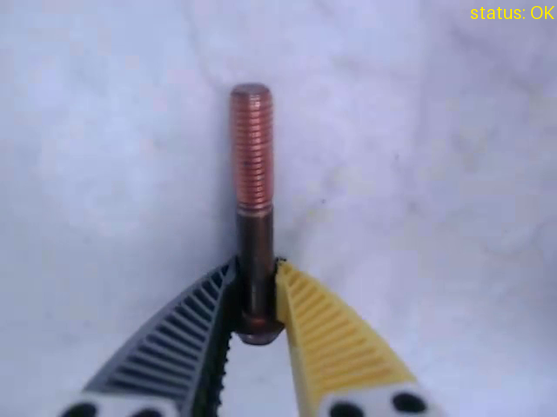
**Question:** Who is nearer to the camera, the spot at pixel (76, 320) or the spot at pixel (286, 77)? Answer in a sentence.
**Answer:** Weighing the spot at pixel (76, 320) against the spot at pixel (286, 77) for camera distance, the nearer is the spot at pixel (286, 77).

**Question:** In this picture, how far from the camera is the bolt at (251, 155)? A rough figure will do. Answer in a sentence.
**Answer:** The bolt at (251, 155) has a depth from the camera of 0.09 metres.

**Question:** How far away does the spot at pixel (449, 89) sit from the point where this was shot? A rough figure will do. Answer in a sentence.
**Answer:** In this image, the depth of the spot at pixel (449, 89) is roughly 0.10 metres.

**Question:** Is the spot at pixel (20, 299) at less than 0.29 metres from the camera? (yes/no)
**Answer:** Yes.

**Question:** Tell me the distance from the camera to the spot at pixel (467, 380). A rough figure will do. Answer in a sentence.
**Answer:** The spot at pixel (467, 380) lies at roughly 0.17 metres from the camera.

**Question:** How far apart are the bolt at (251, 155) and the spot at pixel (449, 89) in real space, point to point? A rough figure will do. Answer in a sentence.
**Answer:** Between the bolt at (251, 155) and the spot at pixel (449, 89), the distance is 0.05 metres.

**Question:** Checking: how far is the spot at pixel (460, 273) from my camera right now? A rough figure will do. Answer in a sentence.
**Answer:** The spot at pixel (460, 273) is at a depth of 0.13 metres.

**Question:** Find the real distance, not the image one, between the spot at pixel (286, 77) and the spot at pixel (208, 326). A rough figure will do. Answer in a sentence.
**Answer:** Going straight from the spot at pixel (286, 77) to the spot at pixel (208, 326) covers 0.06 metres.

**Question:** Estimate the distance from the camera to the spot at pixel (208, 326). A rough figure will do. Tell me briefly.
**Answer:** The spot at pixel (208, 326) sits 0.10 metres from the camera.

